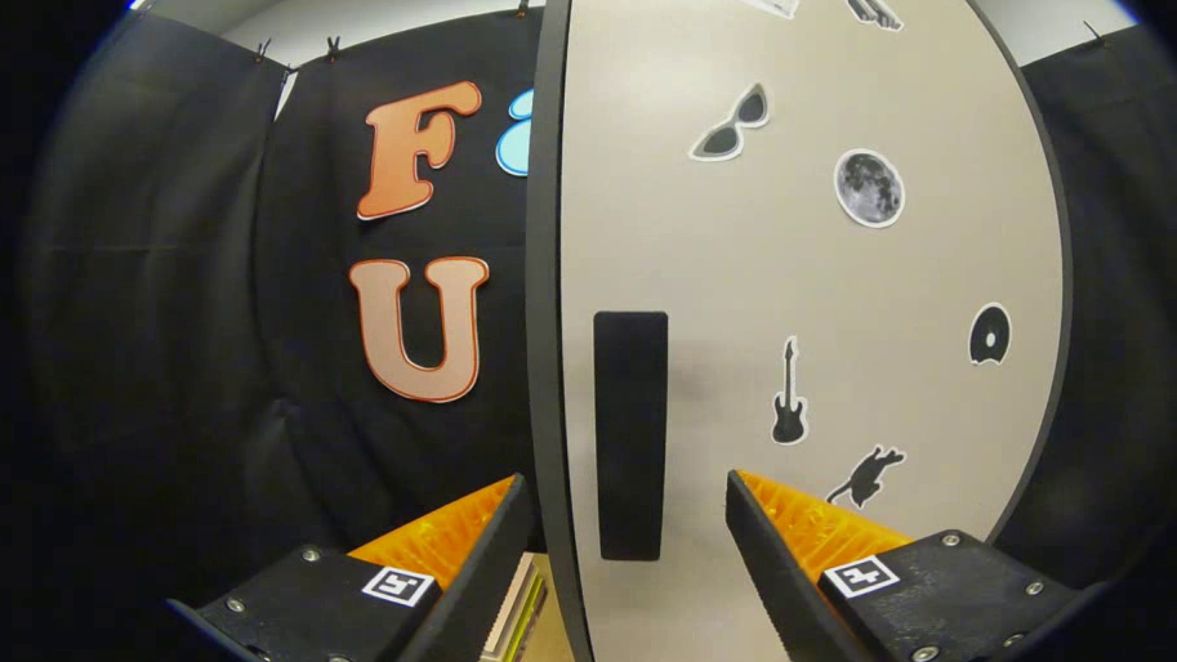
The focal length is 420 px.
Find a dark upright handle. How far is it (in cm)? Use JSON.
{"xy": [631, 434], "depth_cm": 17.4}
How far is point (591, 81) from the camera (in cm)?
18.1
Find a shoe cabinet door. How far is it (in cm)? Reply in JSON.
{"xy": [803, 302], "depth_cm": 18.5}
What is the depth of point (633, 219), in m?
0.18
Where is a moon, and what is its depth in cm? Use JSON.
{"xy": [868, 187], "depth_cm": 18.2}
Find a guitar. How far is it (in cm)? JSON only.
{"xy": [788, 393], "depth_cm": 18.8}
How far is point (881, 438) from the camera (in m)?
0.19
